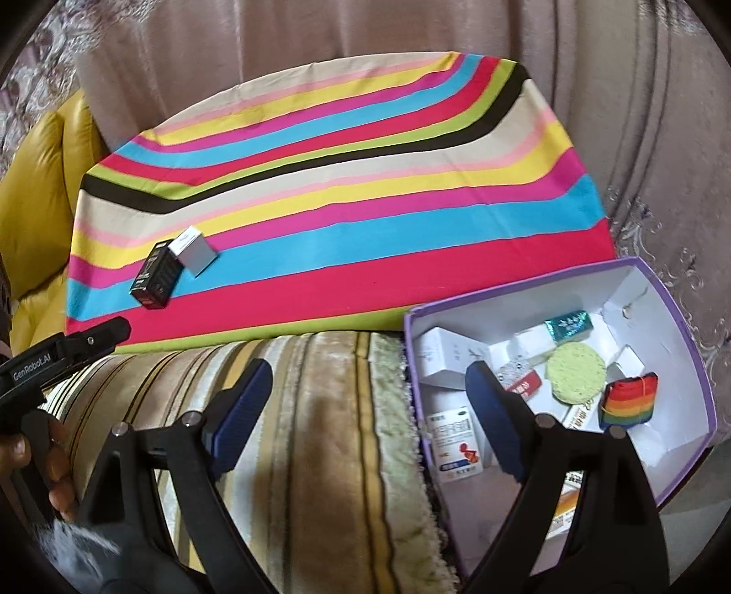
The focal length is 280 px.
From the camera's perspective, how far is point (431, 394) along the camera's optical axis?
260mm

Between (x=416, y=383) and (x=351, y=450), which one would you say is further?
(x=416, y=383)

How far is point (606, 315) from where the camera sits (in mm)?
286

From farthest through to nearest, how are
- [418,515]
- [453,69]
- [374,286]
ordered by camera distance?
[453,69], [374,286], [418,515]

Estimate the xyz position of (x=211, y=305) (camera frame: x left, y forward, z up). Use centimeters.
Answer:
(16.3, 25.9, -2.1)

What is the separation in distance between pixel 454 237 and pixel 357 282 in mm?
111

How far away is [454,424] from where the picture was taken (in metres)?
0.222

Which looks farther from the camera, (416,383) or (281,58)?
(281,58)

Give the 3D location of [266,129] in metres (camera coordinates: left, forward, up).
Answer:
(0.238, 0.547, 0.359)

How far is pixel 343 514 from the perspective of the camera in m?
0.094

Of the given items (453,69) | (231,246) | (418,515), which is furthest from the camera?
(453,69)

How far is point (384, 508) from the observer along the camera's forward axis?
4.03 inches

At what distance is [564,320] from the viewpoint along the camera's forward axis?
279mm

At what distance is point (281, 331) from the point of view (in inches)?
8.83

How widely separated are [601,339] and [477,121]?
40.5 centimetres

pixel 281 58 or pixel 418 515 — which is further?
pixel 281 58

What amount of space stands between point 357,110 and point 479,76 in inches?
10.64

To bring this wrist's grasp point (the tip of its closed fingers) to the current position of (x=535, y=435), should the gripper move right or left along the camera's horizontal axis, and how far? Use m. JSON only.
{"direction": "right", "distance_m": 0.048}

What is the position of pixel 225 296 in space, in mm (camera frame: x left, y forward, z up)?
(148, 265, -11)

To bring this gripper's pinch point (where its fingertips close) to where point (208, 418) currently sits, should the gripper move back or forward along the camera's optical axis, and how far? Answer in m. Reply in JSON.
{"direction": "back", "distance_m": 0.058}

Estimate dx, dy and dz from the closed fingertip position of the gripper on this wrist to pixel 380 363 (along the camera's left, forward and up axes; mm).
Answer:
(-7, 73, -22)

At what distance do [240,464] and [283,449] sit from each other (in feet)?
0.082

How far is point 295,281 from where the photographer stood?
266mm

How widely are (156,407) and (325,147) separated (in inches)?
19.27

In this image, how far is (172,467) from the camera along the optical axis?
48mm

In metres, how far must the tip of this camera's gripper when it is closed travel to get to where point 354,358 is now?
0.067

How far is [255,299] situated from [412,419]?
0.593 ft
